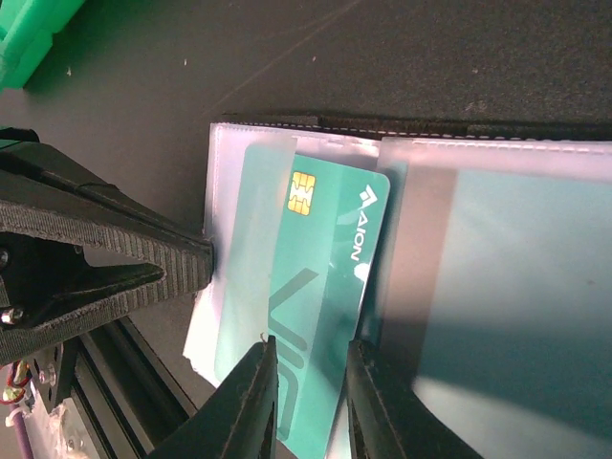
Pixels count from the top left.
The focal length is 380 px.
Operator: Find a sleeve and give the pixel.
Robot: (225, 201)
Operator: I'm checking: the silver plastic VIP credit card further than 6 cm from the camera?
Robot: Not in the image.
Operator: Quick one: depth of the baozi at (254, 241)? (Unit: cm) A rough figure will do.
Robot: No baozi in this image.
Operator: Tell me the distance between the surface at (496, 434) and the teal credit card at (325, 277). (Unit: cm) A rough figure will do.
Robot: 5 cm.
